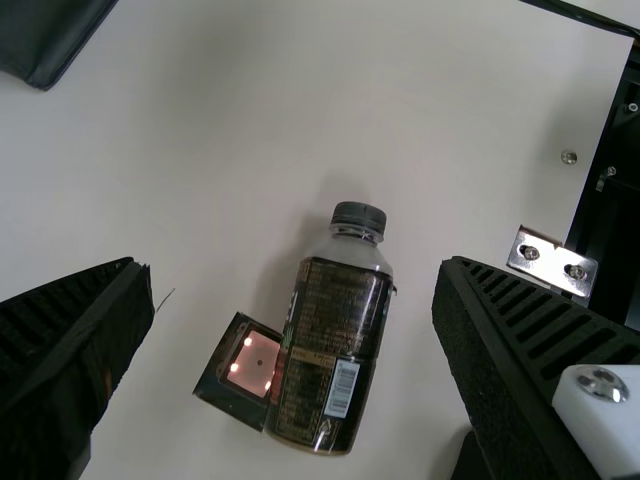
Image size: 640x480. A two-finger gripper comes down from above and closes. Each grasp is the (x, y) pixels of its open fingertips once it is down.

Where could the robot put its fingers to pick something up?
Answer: [[274, 304], [396, 333]]

